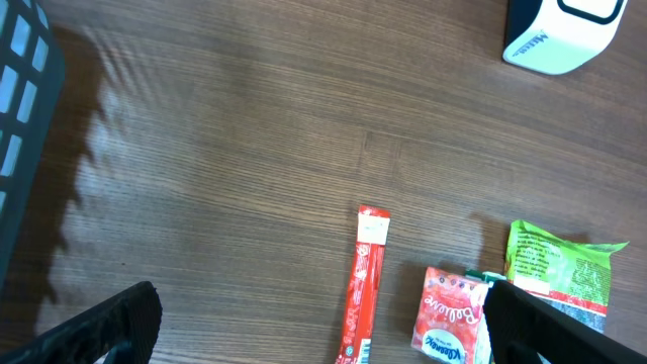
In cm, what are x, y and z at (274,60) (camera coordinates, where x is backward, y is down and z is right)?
(-30.4, -11.4, -4.6)

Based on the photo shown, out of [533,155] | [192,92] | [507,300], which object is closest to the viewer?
[507,300]

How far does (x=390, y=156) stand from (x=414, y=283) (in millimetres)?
124

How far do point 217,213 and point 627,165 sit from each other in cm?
46.5

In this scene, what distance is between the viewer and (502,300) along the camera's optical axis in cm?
8.7

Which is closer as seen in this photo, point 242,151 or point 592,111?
point 242,151

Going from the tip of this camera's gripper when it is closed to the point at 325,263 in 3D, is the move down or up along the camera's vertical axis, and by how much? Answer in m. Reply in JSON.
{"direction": "down", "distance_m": 0.038}

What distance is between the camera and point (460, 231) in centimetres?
32.8

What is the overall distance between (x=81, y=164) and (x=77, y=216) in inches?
1.64

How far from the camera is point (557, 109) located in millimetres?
371

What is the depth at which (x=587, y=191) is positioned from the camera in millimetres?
369

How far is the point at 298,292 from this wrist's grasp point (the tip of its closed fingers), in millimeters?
202

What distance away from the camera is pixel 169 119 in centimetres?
27.8

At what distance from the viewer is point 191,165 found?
278 millimetres

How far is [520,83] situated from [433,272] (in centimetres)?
23.8

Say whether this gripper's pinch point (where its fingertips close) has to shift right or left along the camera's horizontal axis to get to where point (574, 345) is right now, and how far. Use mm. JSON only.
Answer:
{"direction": "right", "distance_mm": 49}

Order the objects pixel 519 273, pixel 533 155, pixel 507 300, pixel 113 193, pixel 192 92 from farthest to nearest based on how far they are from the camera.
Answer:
pixel 533 155 > pixel 519 273 > pixel 192 92 > pixel 113 193 > pixel 507 300

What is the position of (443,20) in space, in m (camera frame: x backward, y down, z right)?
(-0.349, -0.174, 0.128)

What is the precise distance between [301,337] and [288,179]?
0.14 meters

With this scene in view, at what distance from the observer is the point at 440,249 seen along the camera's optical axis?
1.053ft

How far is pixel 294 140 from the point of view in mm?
300

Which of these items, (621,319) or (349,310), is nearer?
(349,310)

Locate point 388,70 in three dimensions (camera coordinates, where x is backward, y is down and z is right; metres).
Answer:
(-0.329, -0.113, 0.065)

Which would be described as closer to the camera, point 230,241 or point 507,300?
point 507,300

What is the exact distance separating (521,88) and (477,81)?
0.183 feet

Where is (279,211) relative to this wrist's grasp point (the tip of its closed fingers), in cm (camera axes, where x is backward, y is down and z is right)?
(-19.5, -0.8, -3.8)

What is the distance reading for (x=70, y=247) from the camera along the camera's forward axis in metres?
0.25
